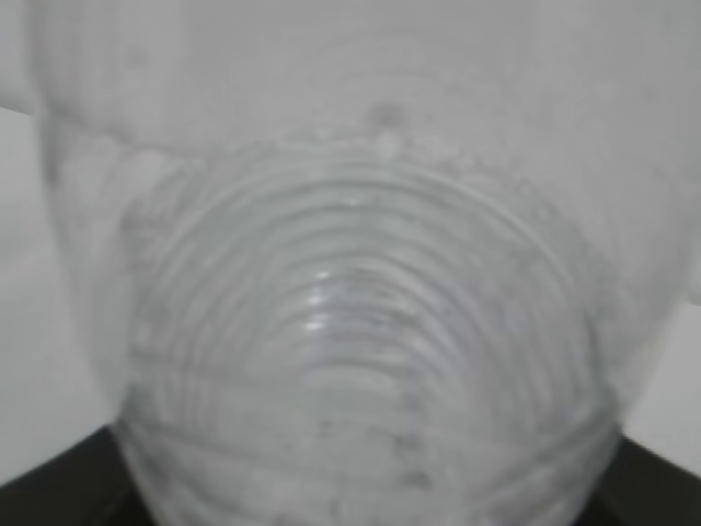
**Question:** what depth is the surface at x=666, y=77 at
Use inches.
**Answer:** around 14.1 in

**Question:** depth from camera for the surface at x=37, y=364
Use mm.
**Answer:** around 338 mm

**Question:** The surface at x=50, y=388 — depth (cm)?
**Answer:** around 32.4 cm

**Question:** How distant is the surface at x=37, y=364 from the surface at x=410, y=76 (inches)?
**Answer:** around 12.8 in

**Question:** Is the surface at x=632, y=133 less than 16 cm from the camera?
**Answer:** no

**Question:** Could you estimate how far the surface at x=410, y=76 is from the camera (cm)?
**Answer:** around 41.7 cm

